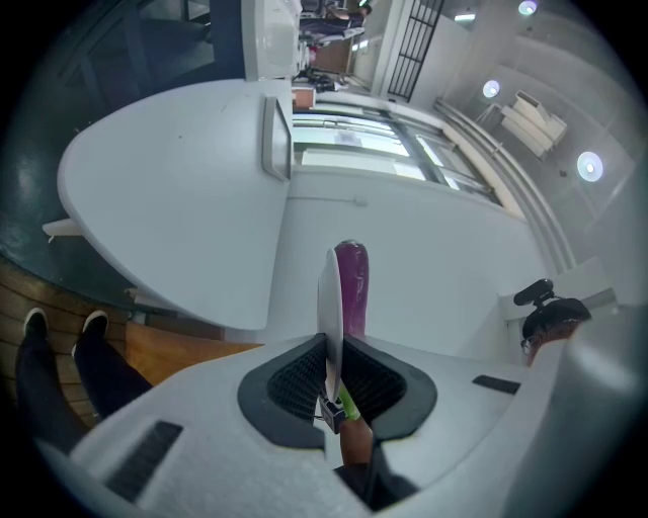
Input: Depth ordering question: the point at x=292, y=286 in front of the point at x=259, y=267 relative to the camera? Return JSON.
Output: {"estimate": false}
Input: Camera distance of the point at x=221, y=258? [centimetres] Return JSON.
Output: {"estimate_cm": 28.2}
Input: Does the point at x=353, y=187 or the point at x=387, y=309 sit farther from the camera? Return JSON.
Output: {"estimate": "point at x=353, y=187"}
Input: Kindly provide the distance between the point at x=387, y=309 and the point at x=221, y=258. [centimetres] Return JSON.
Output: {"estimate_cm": 83.4}
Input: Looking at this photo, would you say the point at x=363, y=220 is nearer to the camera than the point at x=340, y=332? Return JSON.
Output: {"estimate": false}
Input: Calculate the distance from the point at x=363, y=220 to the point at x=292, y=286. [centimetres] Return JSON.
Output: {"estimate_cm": 64.1}
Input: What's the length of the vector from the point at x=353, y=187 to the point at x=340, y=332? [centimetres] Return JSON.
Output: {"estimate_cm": 119.3}
